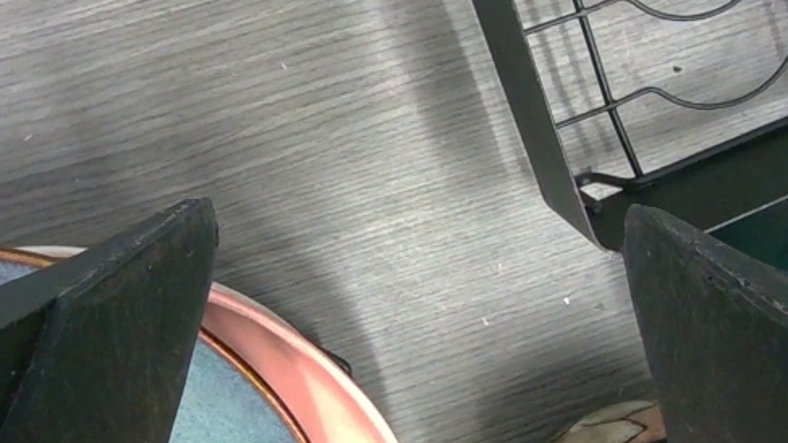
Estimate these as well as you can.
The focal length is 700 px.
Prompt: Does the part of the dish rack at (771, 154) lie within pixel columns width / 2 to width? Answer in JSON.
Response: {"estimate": "yes"}

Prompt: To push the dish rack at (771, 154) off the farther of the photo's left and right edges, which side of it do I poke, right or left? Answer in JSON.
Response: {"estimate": "right"}

